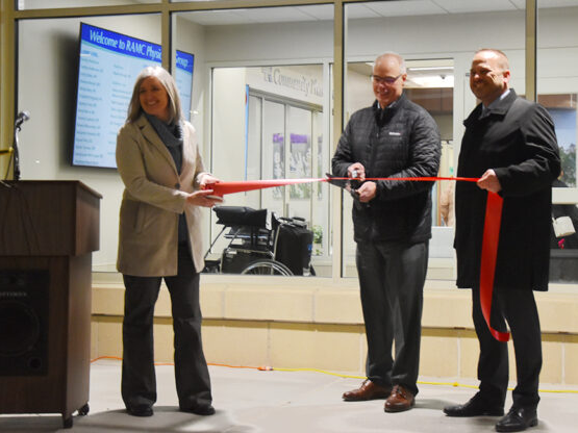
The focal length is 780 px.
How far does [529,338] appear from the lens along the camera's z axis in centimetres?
313

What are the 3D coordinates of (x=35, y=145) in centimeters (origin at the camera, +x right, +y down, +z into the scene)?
(-172, -48, 538)

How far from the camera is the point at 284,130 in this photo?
5.71 m

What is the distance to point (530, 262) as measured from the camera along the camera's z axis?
10.1 ft

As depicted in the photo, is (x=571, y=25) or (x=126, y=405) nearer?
(x=126, y=405)

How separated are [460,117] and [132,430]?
3088 mm

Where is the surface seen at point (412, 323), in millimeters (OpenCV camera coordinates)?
(565, 486, 3531)

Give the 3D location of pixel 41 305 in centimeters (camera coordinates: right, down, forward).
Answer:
(-100, 36, 320)

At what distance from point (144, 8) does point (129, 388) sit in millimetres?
2749

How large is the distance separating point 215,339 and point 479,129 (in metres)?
2.29

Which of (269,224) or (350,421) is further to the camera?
(269,224)

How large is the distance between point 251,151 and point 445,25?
162 centimetres

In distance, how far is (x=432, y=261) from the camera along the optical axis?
16.0 ft

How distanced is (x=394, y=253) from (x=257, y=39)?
2433 millimetres

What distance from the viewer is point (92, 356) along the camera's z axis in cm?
501

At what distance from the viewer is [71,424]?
10.6 feet

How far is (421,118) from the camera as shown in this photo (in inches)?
142

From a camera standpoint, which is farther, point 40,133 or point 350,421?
point 40,133

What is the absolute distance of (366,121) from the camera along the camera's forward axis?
374 centimetres

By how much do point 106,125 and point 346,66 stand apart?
179 centimetres

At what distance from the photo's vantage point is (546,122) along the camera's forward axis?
315 cm
